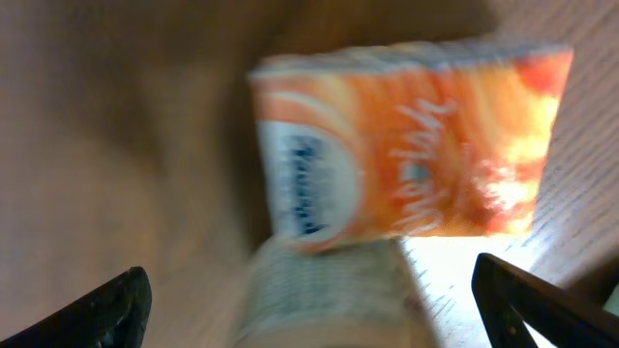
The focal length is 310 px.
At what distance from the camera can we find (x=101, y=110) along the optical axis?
11.1 centimetres

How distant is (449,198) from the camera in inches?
3.39

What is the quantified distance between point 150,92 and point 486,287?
121 millimetres

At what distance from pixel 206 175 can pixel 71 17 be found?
6.6 centimetres

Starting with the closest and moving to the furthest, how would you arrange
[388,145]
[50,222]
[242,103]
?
[388,145], [242,103], [50,222]

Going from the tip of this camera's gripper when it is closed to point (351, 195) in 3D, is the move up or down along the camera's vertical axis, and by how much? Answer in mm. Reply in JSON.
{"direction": "up", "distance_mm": 28}

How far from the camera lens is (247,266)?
13.4 centimetres

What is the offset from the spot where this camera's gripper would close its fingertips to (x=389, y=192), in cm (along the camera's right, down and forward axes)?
(2.3, -2.9, -0.8)

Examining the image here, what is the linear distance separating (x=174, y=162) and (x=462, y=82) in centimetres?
9.8

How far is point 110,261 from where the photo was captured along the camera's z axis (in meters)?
0.139

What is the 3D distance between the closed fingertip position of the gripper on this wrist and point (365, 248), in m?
0.021

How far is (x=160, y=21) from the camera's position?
0.321 feet

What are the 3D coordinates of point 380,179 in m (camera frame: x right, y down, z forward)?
(0.020, 0.002, 0.085)

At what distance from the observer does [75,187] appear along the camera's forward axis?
0.407 ft

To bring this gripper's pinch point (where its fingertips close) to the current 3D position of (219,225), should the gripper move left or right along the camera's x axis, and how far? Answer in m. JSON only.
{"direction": "left", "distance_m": 0.035}

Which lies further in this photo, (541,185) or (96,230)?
(96,230)

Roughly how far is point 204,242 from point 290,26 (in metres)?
0.090

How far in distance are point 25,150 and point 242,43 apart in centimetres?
9.5

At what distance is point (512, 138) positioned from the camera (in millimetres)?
79

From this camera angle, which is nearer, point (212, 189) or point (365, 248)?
point (365, 248)

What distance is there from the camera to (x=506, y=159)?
0.081 meters

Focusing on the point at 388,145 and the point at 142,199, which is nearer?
the point at 388,145

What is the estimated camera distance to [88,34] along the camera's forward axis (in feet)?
0.330

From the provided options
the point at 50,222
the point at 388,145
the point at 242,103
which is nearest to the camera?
the point at 388,145

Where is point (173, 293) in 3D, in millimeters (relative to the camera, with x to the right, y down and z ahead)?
(-61, 56, 144)

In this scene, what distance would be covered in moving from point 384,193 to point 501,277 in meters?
0.036

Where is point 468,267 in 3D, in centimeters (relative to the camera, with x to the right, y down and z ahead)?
(6.6, 3.8, 12.7)
